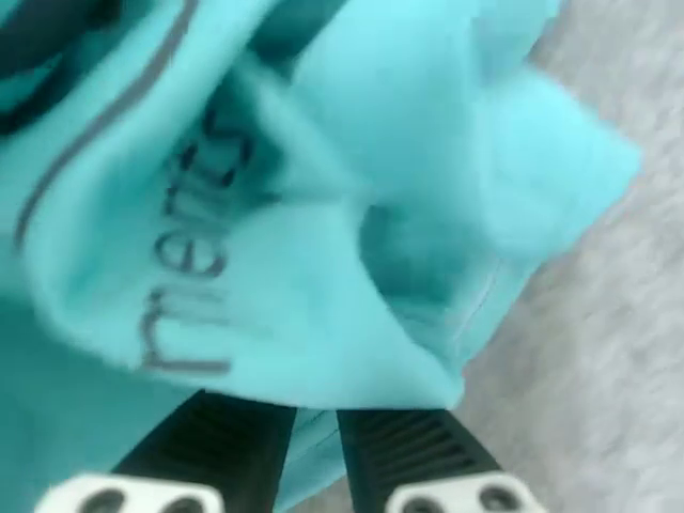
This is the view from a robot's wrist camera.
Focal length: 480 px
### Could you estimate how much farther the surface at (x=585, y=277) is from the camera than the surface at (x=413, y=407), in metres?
Approximately 0.049 m

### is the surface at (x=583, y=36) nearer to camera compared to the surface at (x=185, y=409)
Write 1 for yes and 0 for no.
0

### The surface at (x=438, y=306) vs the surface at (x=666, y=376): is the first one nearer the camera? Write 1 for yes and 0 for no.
1

